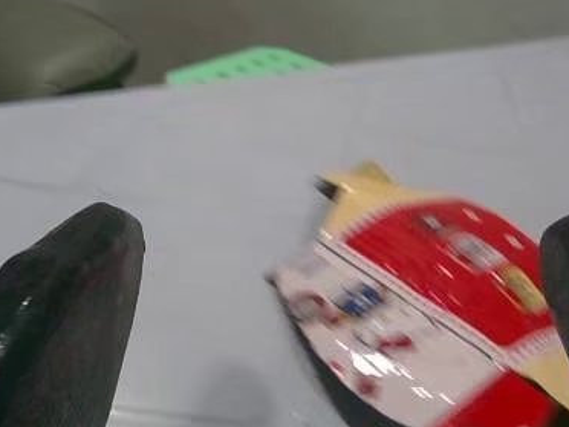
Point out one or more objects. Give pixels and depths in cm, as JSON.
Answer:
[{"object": "wrapper", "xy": [433, 314], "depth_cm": 21.3}]

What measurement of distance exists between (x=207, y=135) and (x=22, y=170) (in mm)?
99

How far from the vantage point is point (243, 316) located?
223 millimetres

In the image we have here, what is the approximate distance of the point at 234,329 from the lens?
0.216 meters

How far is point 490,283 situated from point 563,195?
151mm

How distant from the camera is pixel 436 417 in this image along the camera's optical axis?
0.177 metres

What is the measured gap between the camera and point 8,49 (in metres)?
0.895

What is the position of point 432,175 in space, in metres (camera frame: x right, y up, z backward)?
(0.082, 0.021, -0.344)

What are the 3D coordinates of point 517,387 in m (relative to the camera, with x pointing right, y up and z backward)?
(0.070, -0.052, -0.186)

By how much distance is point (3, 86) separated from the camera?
86.6 cm

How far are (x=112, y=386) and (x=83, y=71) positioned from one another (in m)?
0.863

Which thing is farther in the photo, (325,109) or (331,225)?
(325,109)

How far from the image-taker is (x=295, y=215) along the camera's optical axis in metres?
0.286

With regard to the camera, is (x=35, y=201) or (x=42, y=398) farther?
(x=35, y=201)

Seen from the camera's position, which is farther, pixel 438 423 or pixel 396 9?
pixel 396 9

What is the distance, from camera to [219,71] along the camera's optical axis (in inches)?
32.96

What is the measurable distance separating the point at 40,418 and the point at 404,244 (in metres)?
0.192

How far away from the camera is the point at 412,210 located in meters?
0.265
